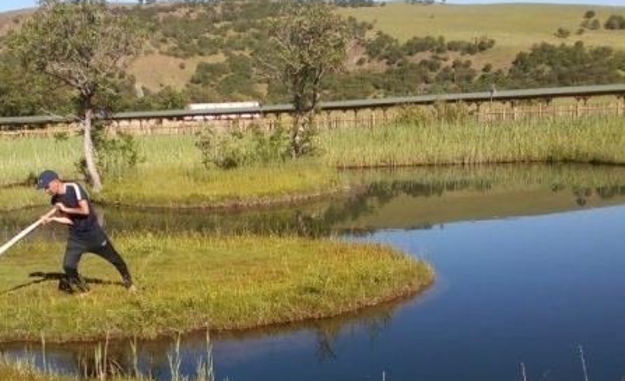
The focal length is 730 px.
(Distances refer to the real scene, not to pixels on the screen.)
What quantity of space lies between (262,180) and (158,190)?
374 cm

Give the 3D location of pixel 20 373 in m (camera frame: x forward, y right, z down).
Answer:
(7.86, -3.22, 2.02)

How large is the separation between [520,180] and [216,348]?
21668mm

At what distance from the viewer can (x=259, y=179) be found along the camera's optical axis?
1052 inches

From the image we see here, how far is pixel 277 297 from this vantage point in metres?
11.8

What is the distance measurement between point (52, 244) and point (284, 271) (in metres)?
6.30

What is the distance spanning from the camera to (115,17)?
2589cm

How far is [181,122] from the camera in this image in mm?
56420

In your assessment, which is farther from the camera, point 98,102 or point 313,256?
point 98,102

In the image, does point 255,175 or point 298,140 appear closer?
point 255,175

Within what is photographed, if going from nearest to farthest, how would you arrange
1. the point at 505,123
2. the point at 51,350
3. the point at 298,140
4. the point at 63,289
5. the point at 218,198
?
the point at 51,350 → the point at 63,289 → the point at 218,198 → the point at 298,140 → the point at 505,123

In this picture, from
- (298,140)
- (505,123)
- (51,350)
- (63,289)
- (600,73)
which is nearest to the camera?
(51,350)

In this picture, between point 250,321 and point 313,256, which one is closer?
point 250,321

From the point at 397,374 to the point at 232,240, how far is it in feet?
24.7

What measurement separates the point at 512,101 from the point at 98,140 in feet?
116

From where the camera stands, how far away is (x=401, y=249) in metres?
16.3

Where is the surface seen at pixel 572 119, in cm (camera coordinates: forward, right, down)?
(3927, 1352, -370)

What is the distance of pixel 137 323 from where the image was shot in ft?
35.6

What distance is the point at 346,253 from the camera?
1473cm

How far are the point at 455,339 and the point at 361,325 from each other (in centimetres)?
146

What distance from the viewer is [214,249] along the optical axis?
51.0 feet

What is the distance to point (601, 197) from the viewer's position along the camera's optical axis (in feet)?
80.6

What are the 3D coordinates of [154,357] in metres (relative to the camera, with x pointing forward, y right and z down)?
(10.03, -2.20, 2.34)
